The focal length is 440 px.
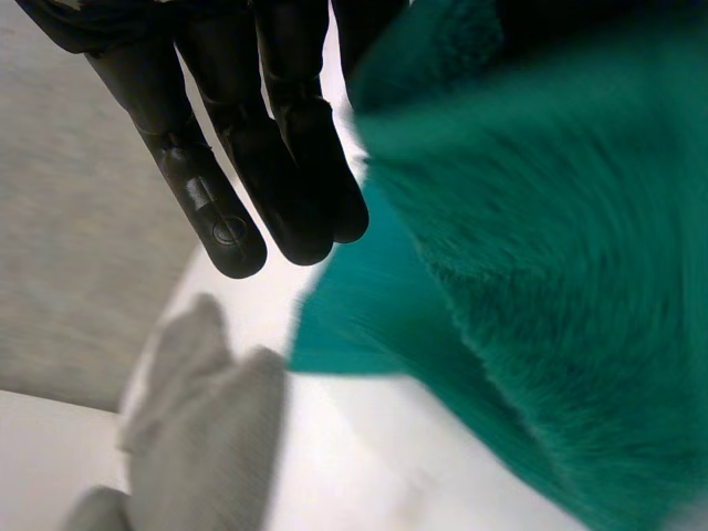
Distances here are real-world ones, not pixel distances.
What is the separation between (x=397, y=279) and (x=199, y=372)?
22.4 cm

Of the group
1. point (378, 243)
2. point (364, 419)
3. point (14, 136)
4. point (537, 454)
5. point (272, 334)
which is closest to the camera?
point (537, 454)

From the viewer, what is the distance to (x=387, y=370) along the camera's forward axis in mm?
253

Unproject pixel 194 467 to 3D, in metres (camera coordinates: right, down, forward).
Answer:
(-0.114, 0.140, 0.304)

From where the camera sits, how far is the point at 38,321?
60.1 centimetres

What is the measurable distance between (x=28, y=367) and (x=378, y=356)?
595 mm

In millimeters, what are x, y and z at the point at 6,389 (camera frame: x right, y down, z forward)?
(-487, 168, 600)

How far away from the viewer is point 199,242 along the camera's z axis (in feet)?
2.264

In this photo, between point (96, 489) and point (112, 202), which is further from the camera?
point (112, 202)

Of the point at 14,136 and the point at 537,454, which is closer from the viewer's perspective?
the point at 537,454

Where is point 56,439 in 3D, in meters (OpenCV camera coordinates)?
(-0.383, 0.219, 0.553)

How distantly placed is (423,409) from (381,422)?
0.030 meters

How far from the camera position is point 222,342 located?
430 mm

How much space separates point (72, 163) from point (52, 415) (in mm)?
346

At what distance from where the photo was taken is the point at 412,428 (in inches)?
8.79

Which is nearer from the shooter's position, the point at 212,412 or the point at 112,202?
the point at 212,412

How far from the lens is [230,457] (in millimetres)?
295

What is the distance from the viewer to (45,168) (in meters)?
0.566

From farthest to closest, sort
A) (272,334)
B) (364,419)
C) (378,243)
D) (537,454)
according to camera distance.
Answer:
(272,334), (378,243), (364,419), (537,454)

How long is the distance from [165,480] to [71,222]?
1.415 feet

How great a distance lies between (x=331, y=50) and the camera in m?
0.570

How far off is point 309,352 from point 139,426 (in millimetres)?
196

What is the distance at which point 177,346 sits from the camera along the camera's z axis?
1.630ft
